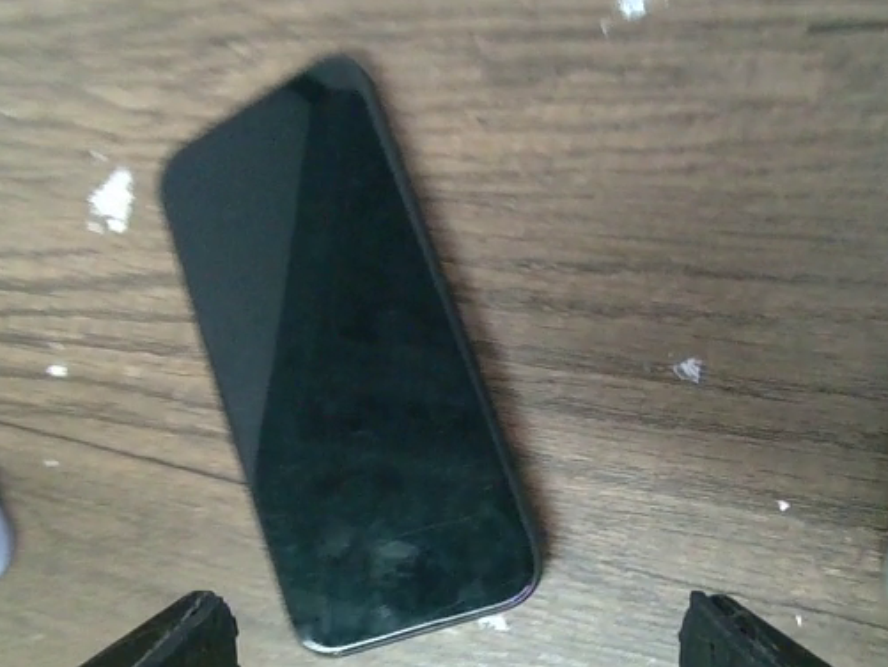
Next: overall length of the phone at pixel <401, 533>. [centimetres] Around 14.6 centimetres long.
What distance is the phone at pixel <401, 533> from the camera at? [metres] Somewhere near 0.171 metres.
